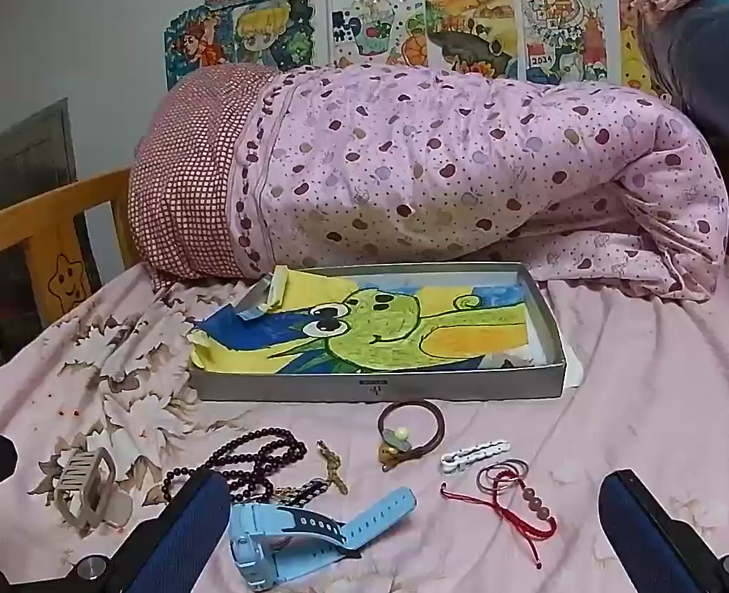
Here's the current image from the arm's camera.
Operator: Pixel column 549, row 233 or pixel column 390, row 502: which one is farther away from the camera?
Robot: Pixel column 549, row 233
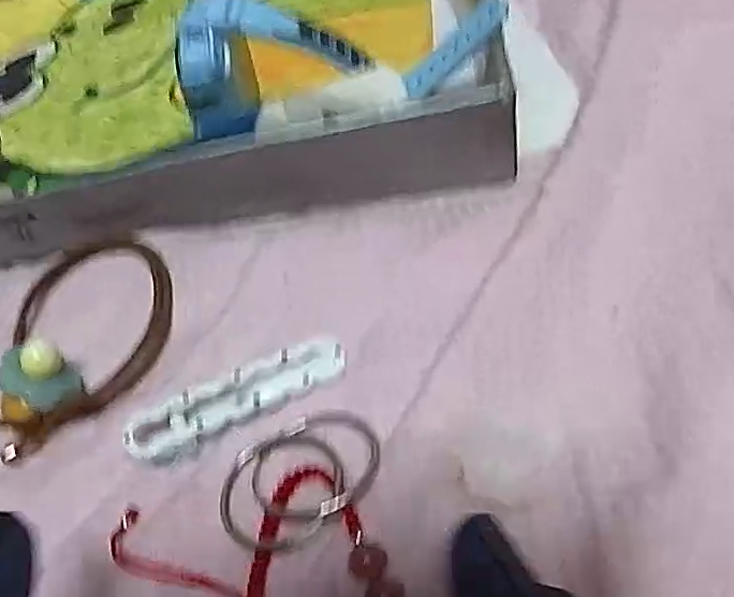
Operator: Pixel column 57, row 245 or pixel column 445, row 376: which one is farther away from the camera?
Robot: Pixel column 57, row 245
